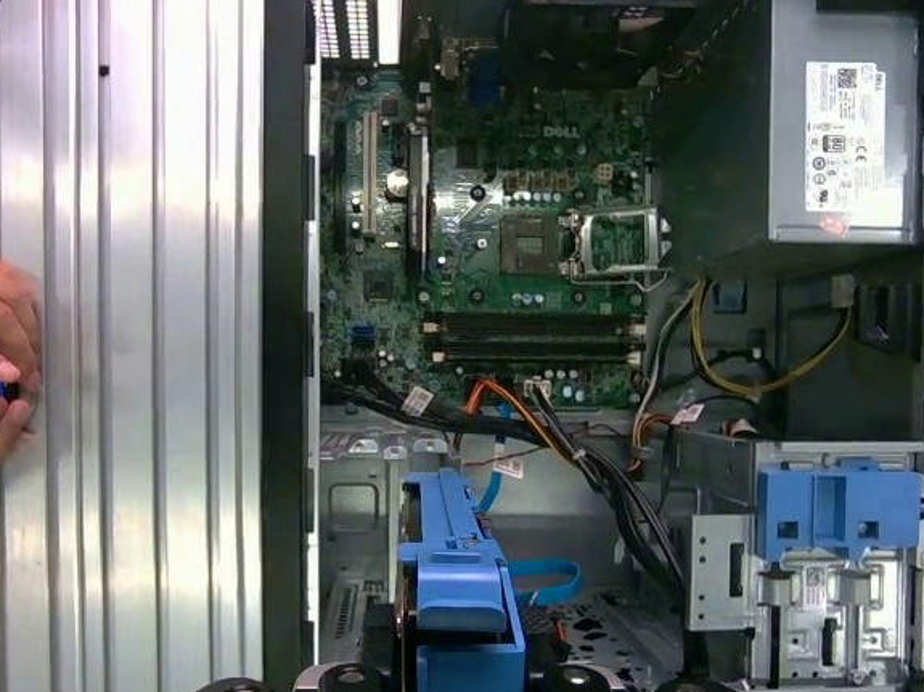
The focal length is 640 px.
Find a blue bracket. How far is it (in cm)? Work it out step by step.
Location: (849, 509)
Edges: (838, 464), (838, 556)
Size in pixels = 556 - 464 = 92 px
Actual size: about 4.9 cm
Distance = focal length * actual size / size in pixels = 640 * 4.9 / 92 = 34.1 cm
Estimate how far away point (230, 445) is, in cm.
48.0
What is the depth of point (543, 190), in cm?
46.8
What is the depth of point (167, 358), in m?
0.479
